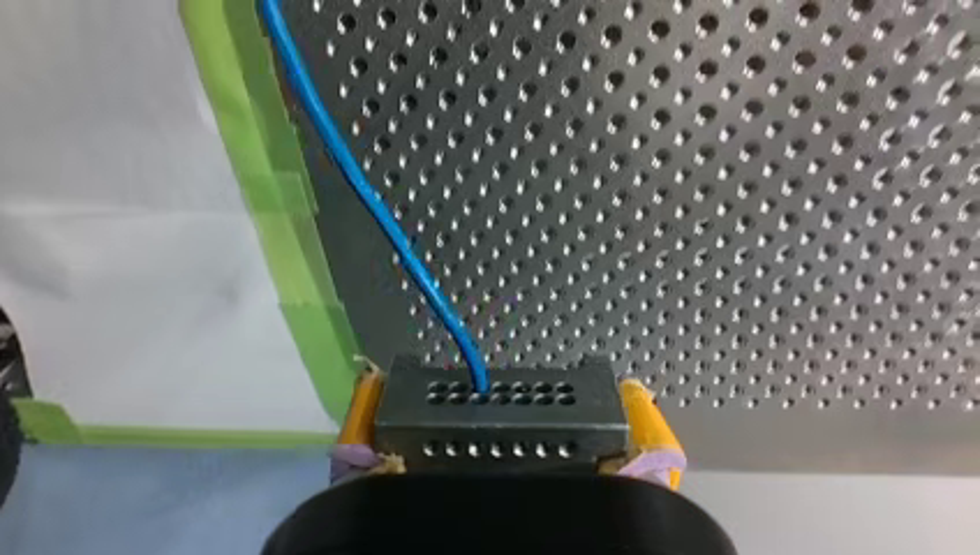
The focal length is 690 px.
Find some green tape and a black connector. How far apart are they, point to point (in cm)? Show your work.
Green tape: at (273, 218), depth ≈ 40.4 cm
Black connector: at (498, 410), depth ≈ 11.6 cm
Difference across the image ≈ 14.3 cm
Depth difference = 40.4 - 11.6 = 28.8 cm
Distance = √(difference across the image² + depth difference²) = √(14.3² + 28.8²) = 32.2 cm
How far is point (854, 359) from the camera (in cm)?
39.7
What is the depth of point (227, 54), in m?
0.345
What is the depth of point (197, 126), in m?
0.378
